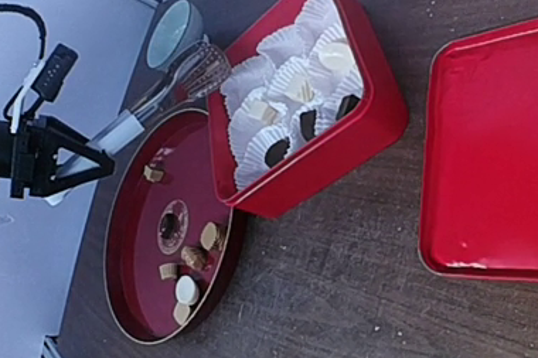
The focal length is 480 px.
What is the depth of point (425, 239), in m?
0.34
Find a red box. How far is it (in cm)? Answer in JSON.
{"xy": [378, 120], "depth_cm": 36.7}
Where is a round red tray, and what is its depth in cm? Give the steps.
Position in the image: (143, 300)
Edge pixels: (151, 342), (202, 110)
Size in the image = √((202 − 151)² + (342 − 110)²) = 238 px
Physical size ≈ 30.1 cm
Distance from the camera = focal length × physical size ÷ size in the image = 480 × 30.1 ÷ 238 = 60.7 cm
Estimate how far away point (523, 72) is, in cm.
31.9
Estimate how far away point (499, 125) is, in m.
0.32
